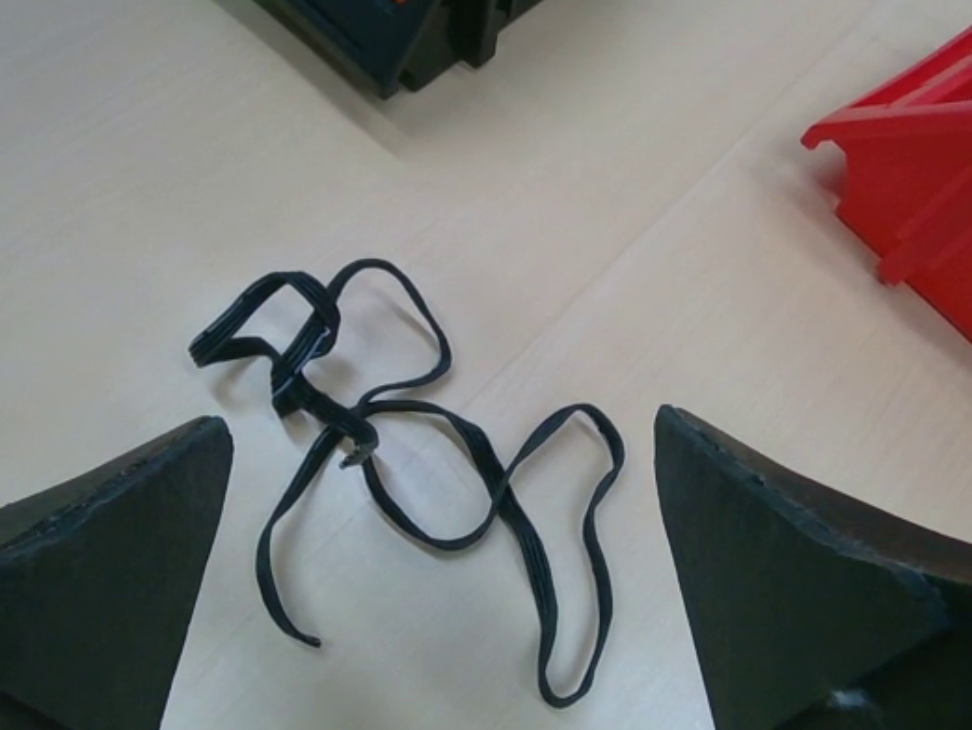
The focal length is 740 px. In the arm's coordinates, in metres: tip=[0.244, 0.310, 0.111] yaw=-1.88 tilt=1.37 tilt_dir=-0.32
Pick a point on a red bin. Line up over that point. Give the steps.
Red bin: pixel (952, 170)
Going straight down, the gripper lands at: (436, 532)
Gap right in the image ≈ 0.157 m
Gap up in the image ≈ 0.097 m
Image right, in the arm's axes = (cos(yaw), sin(yaw)) = (cos(-1.88), sin(-1.88)) = (-0.304, -0.953)
Image up, in the arm's axes = (-sin(yaw), cos(yaw)) = (0.953, -0.304)
Move = gap right × image right + gap up × image up = 0.157 × (-0.304, -0.953) + 0.097 × (0.953, -0.304) = (0.045, -0.179) m
New position = tip + move = (0.244, 0.310) + (0.045, -0.179) = (0.289, 0.131) m
Distance to move = √(0.045² + (-0.179)²) = 0.185 m
Lined up to begin with (within 0.02 m)? 0.185 ≥ 0.02, so no
